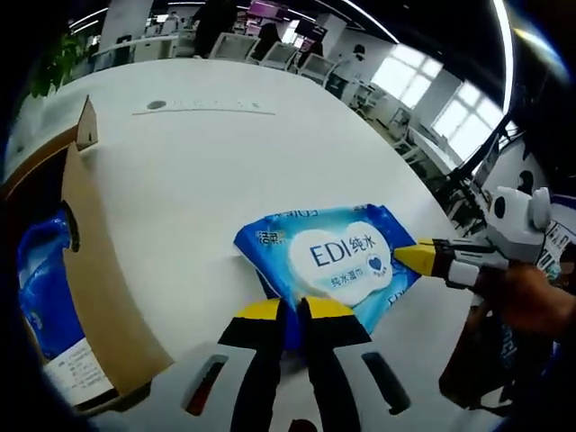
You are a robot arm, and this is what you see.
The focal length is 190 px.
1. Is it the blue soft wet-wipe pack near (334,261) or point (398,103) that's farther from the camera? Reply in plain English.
Point (398,103) is further.
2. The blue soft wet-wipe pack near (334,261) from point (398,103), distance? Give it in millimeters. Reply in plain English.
Around 5067 mm.
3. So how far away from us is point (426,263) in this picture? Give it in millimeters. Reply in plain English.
Roughly 149 mm.
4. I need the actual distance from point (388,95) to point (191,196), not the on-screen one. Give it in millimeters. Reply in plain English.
roughly 5190 mm
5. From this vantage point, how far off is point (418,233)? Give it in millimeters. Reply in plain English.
Approximately 304 mm.
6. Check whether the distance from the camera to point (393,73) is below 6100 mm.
yep
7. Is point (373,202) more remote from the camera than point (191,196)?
yep
